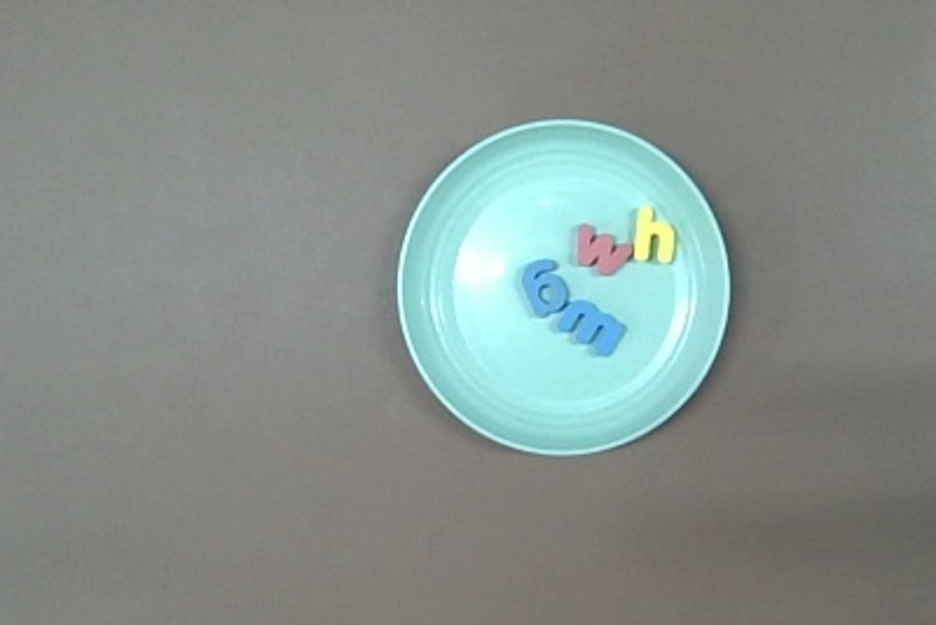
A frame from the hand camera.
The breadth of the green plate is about 202 millimetres.
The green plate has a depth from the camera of 573 millimetres.
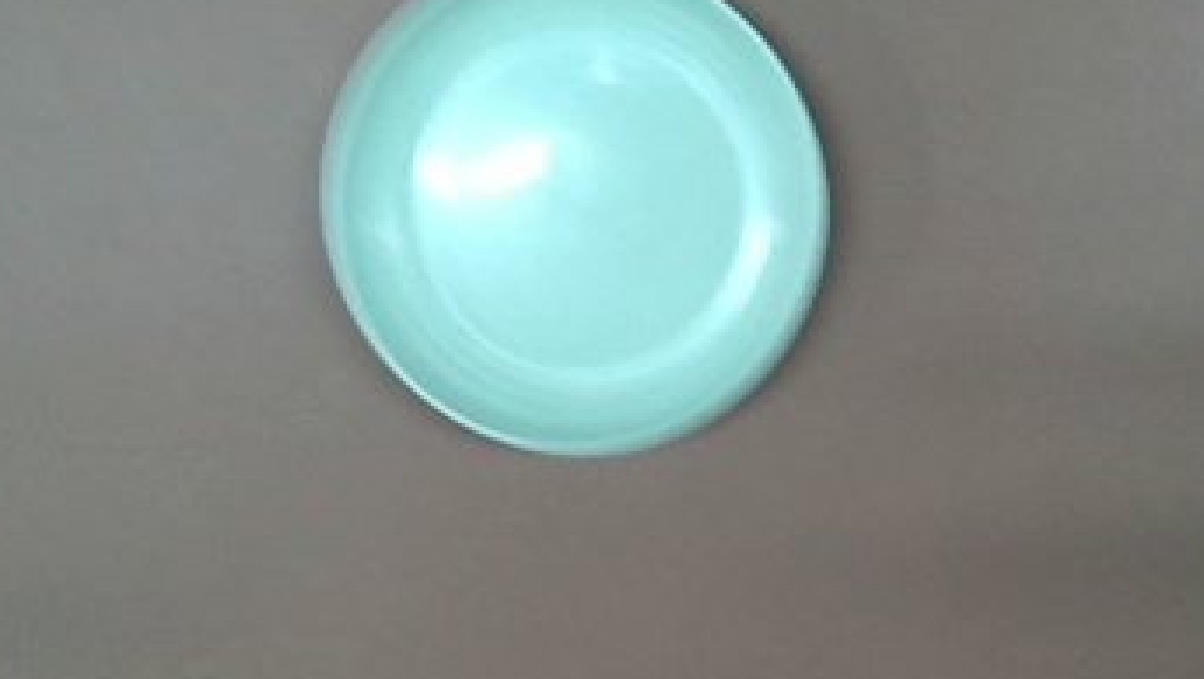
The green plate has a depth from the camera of 566 millimetres.
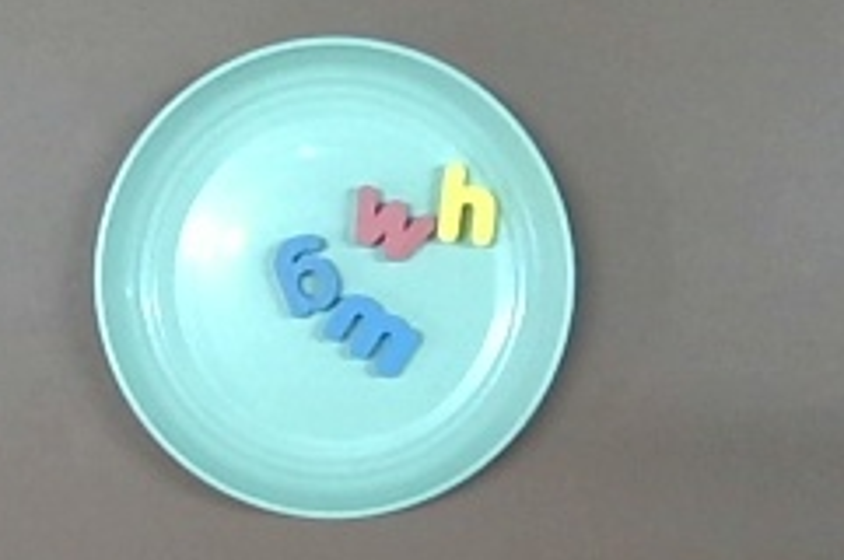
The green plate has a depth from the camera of 590 millimetres.
